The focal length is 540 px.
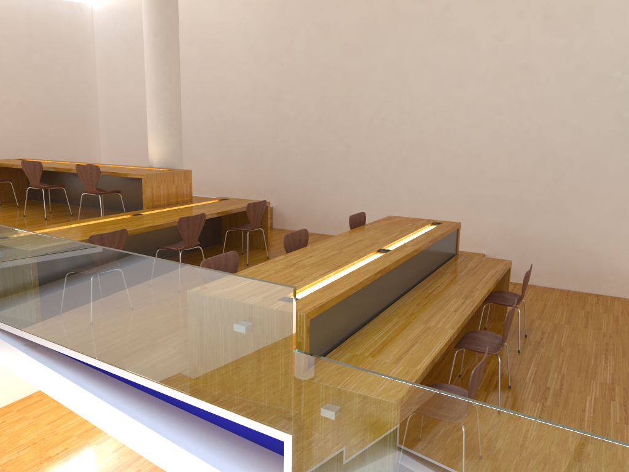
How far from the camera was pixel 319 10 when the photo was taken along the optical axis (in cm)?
733

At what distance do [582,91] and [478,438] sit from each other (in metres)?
5.06

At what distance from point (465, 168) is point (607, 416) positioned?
12.3ft

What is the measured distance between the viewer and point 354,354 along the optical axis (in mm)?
3016

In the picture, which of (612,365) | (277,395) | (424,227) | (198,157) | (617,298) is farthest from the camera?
(198,157)

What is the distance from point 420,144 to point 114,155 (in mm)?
5569

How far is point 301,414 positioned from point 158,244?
392 cm

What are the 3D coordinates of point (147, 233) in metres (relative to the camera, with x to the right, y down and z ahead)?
(-1.83, -0.02, 5.95)

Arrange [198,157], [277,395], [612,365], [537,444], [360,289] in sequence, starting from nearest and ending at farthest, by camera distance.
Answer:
1. [537,444]
2. [277,395]
3. [360,289]
4. [612,365]
5. [198,157]

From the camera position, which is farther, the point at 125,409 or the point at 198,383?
the point at 125,409

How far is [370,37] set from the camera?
7.06m

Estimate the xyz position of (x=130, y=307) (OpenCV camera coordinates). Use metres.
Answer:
(-1.11, 0.43, 3.29)

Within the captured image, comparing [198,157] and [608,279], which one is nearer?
[608,279]

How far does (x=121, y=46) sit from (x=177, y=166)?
349 centimetres

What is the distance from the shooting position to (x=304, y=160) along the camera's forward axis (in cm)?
782

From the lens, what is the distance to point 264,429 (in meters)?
2.84

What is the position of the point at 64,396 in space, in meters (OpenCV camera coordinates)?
(-1.73, 1.11, 3.77)

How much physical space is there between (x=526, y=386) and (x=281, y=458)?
1932 mm

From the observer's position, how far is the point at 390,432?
2.42 meters

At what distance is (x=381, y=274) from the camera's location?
3630 millimetres

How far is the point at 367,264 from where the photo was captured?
12.2 ft

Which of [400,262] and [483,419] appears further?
[400,262]

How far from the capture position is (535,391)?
390 cm
